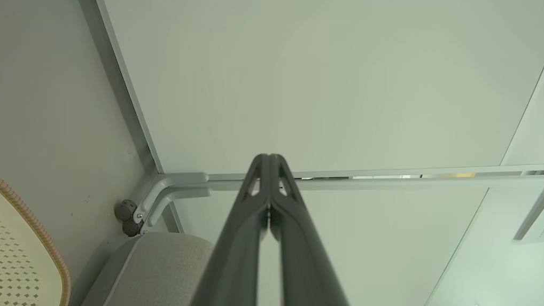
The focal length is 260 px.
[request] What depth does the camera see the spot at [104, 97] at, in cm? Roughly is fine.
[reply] about 72 cm
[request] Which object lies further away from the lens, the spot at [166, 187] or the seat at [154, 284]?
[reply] the spot at [166, 187]
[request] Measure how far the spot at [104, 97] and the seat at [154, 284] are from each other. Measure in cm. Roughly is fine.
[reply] about 53 cm
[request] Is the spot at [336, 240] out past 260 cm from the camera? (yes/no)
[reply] no
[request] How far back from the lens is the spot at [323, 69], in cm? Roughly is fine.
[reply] about 69 cm
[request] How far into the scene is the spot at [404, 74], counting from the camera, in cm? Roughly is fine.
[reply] about 69 cm
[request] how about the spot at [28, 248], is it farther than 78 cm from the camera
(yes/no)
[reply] no
